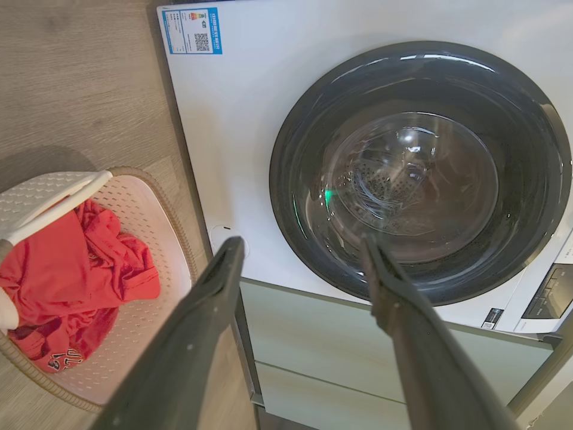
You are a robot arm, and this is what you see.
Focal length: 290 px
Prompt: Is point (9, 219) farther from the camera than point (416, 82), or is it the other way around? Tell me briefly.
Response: Out of point (9, 219) and point (416, 82), the one further from the camera is point (416, 82).

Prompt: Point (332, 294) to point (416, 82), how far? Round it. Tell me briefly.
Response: Between point (332, 294) and point (416, 82), the distance is 50 cm.

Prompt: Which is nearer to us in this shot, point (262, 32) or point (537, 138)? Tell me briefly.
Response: Depth-wise, of point (262, 32) and point (537, 138), the nearer is point (537, 138).

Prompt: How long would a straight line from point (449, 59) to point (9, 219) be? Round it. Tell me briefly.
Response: The straight-line distance between point (449, 59) and point (9, 219) is 51 cm.

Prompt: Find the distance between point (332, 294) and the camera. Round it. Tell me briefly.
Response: In camera coordinates, point (332, 294) has a depth of 71 cm.

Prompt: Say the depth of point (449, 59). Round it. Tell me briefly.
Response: The camera is separated from point (449, 59) by 35 cm.

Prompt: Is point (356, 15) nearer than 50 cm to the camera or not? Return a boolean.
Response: true

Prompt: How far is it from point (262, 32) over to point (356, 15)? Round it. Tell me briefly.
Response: The distance of point (262, 32) from point (356, 15) is about 15 cm.

